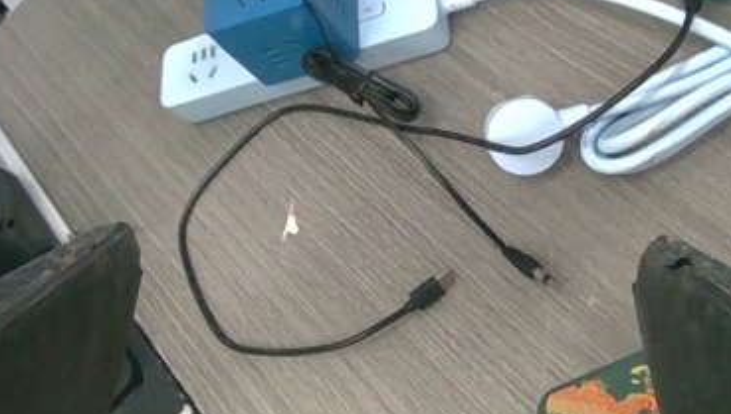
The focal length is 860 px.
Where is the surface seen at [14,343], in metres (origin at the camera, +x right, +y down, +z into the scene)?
(-0.043, 0.016, 0.107)

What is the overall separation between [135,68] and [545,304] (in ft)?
1.04

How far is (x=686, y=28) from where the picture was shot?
14.37 inches

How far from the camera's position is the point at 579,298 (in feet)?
1.26

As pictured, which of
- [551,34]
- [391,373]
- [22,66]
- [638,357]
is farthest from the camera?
[22,66]

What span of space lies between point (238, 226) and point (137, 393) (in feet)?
0.34

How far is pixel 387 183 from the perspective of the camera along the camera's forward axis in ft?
1.47

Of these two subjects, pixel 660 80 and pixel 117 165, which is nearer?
pixel 660 80

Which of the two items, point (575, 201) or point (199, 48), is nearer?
point (575, 201)

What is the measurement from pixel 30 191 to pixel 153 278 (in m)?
0.13

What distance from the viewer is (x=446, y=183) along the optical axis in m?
0.43

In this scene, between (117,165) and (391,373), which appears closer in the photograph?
(391,373)

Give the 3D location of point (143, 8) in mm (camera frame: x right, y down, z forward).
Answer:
(-150, -134, 578)

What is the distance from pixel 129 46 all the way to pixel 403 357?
0.30m

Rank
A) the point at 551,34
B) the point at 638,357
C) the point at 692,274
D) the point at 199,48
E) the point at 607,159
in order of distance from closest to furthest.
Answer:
the point at 692,274, the point at 638,357, the point at 607,159, the point at 551,34, the point at 199,48

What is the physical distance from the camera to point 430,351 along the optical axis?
407 millimetres

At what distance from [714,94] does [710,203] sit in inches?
1.91

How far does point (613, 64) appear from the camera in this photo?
41.7cm

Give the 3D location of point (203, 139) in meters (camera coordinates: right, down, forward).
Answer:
(-0.096, -0.041, 0.514)

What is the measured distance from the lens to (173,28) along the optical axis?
55.9cm

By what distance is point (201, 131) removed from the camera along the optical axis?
517 millimetres

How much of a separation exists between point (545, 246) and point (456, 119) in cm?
8.6

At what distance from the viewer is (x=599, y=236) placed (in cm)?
39.1
